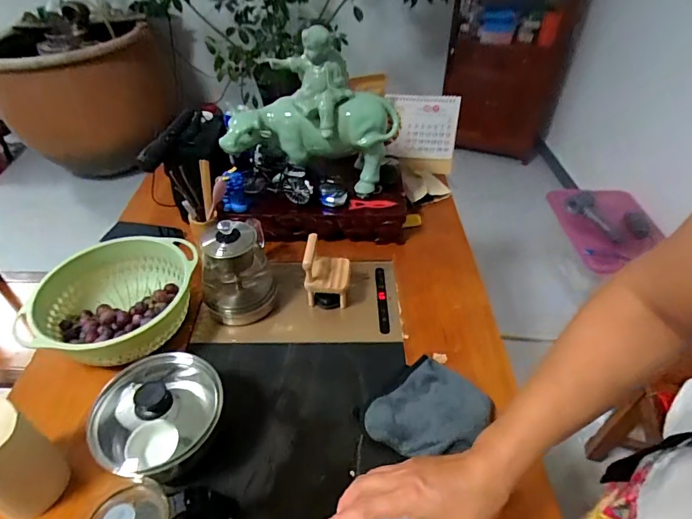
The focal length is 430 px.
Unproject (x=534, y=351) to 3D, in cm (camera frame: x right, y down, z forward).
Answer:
(66.4, 32.4, 153.4)

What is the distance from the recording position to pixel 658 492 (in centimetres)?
37.9

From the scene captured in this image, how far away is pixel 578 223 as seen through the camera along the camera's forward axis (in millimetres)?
1652

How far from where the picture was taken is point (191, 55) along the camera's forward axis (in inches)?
89.71

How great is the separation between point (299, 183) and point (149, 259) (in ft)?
1.037

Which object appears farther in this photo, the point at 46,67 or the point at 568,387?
the point at 46,67

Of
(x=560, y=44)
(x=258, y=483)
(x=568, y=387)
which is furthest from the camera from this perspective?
(x=560, y=44)

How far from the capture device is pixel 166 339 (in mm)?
682

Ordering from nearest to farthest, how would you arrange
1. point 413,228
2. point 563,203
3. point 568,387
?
point 568,387 → point 413,228 → point 563,203

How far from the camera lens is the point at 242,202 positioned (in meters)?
0.843

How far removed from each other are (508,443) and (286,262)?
58.1cm

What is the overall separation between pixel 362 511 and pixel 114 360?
1.518ft

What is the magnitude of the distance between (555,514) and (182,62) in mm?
2574

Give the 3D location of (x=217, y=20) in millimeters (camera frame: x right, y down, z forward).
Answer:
(-615, -1147, 2000)

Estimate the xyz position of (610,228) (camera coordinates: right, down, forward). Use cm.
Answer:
(98.2, -11.5, 160.7)

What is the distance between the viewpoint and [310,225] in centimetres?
88.3

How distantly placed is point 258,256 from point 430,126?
1.872 ft

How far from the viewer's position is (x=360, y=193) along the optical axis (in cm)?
90.0

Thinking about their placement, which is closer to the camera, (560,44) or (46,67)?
(46,67)

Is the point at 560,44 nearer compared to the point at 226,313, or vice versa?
the point at 226,313

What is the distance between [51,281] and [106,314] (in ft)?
0.363

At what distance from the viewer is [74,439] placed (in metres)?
0.590

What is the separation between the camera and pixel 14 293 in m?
1.216
